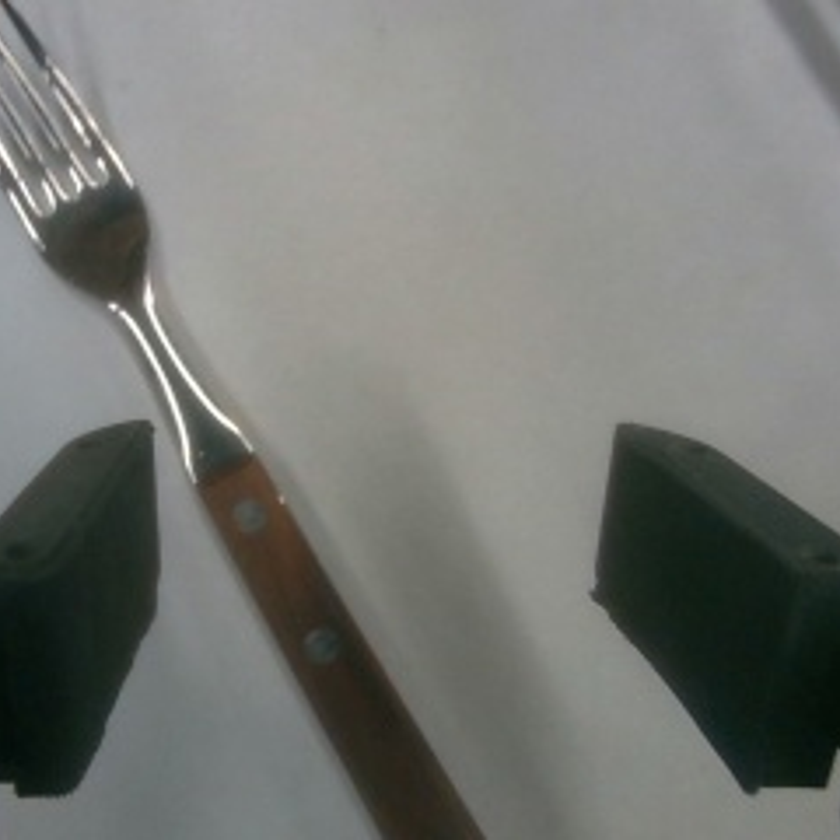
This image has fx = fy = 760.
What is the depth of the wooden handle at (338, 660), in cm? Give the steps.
Real span: about 1.3 cm
Edge pixels: (303, 682), (366, 644)
Span in the image = sqrt((366 - 303)^2 + (682 - 644)^2) = 74 px
Distance = focal length * real span / span in the image = 760 * 1.3 / 74 = 13.4 cm
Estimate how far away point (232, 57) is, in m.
0.16
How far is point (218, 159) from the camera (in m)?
0.16
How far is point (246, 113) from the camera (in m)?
0.16
